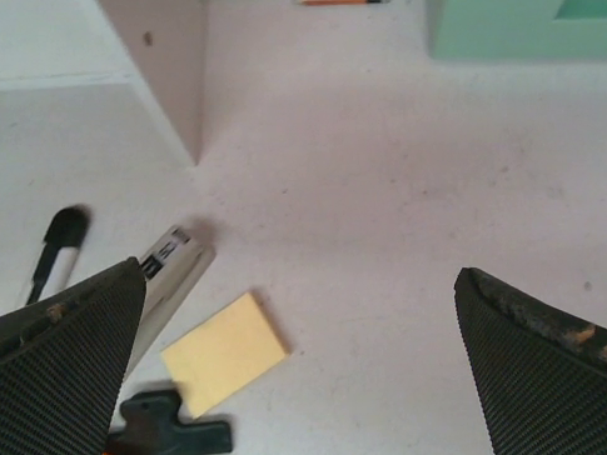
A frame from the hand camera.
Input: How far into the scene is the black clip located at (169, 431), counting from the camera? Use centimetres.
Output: 31.9 centimetres.
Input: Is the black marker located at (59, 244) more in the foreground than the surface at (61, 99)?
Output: Yes.
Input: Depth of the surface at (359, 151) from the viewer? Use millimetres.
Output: 386 millimetres.
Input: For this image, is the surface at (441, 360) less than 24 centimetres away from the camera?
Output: No.
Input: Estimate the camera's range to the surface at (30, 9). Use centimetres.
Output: 30.0 centimetres.
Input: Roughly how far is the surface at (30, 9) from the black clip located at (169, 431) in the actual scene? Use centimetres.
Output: 27.9 centimetres.
